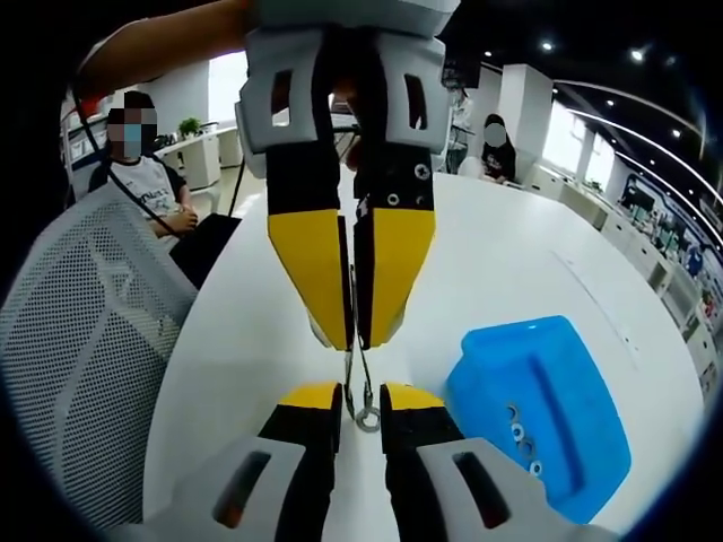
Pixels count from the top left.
Of the spot at [193, 381] and the spot at [193, 165], nearest the camera position is the spot at [193, 381].
The camera's distance to the spot at [410, 277] comes out to 0.076 meters.
A straight line from the spot at [468, 212] to the spot at [193, 165] would be 3.481 meters long.
